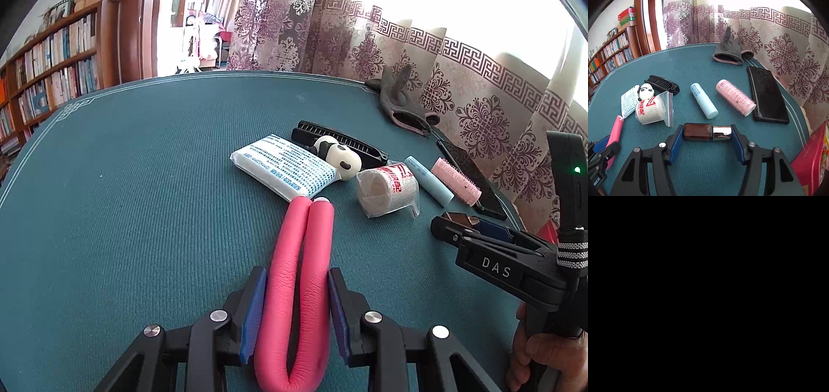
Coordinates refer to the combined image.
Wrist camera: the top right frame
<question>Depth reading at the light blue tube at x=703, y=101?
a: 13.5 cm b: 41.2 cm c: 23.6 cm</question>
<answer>a</answer>
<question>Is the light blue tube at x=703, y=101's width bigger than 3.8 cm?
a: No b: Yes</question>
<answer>a</answer>
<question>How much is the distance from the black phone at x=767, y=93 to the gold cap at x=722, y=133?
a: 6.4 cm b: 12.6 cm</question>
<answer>b</answer>
